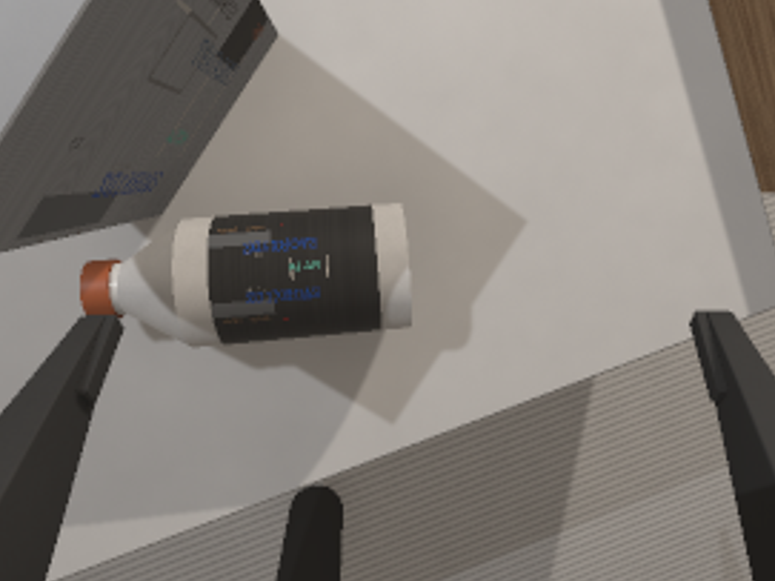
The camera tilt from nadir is 10 deg.
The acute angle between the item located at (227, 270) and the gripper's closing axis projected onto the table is 3 deg.
